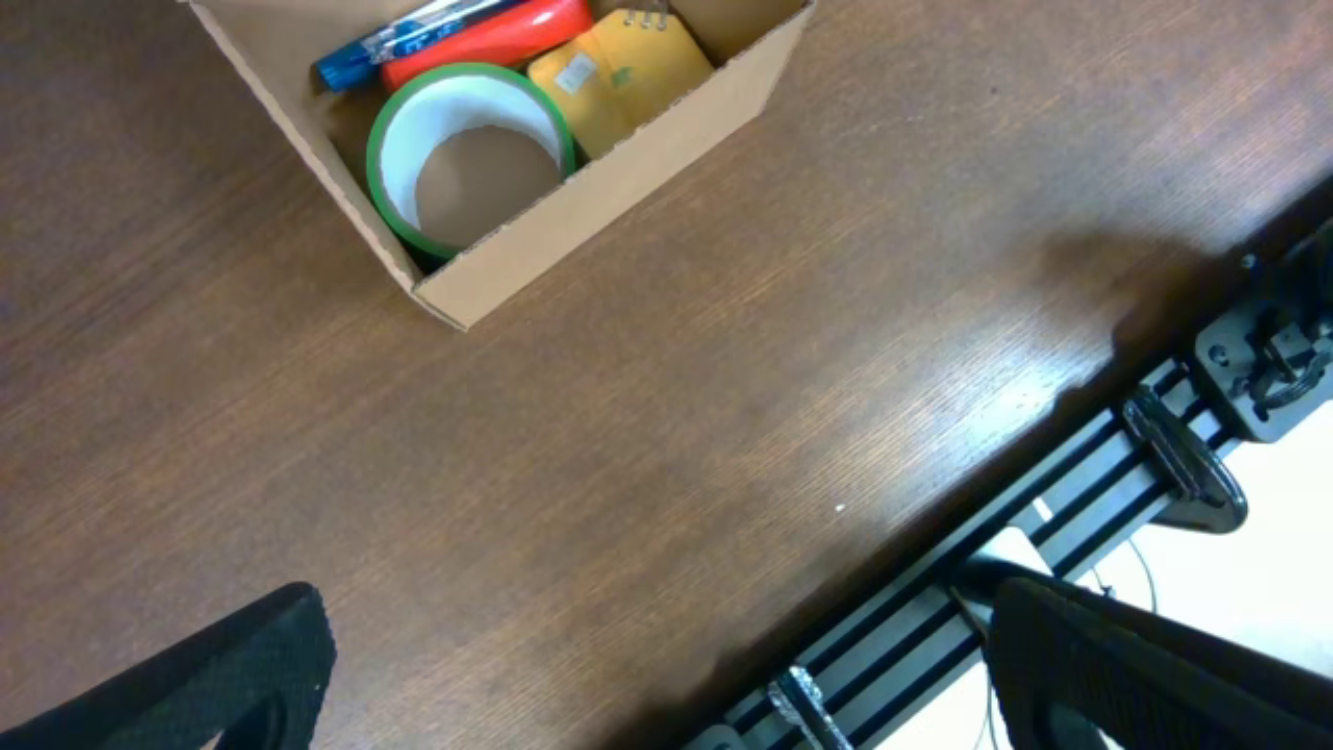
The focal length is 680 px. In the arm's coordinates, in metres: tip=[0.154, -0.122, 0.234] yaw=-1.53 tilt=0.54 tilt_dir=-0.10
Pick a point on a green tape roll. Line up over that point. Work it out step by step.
Green tape roll: at (461, 96)
Spot straight below the gripper: (624, 478)
Offset right in the picture ≈ -0.079 m
Offset up in the picture ≈ 0.178 m
Picture right, in the arm's axes = (cos(yaw), sin(yaw)) = (cos(-1.53), sin(-1.53)) = (0.041, -0.999)
Picture up, in the arm's axes = (-sin(yaw), cos(yaw)) = (0.999, 0.041)
Move = offset right * picture right + offset up * picture up = -0.079 * (0.041, -0.999) + 0.178 * (0.999, 0.041) = (0.175, 0.086) m
Goal = tip + move = (0.154, -0.122) + (0.175, 0.086) = (0.329, -0.036) m
Distance to move = sqrt(0.175^2 + 0.086^2) = 0.195 m
Lined up before the move (within 0.02 m)? 0.195 >= 0.02, so no
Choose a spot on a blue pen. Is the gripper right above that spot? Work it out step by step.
Blue pen: at (348, 65)
Spot straight below the gripper: (624, 478)
Offset right in the picture ≈ -0.128 m
Offset up in the picture ≈ 0.189 m
Picture right, in the arm's axes = (cos(yaw), sin(yaw)) = (cos(-1.53), sin(-1.53)) = (0.041, -0.999)
Picture up, in the arm's axes = (-sin(yaw), cos(yaw)) = (0.999, 0.041)
Move = offset right * picture right + offset up * picture up = -0.128 * (0.041, -0.999) + 0.189 * (0.999, 0.041) = (0.184, 0.136) m
Goal = tip + move = (0.154, -0.122) + (0.184, 0.136) = (0.338, 0.014) m
Distance to move = sqrt(0.184^2 + 0.136^2) = 0.229 m
Lined up (within 0.02 m)? 0.229 >= 0.02, so no
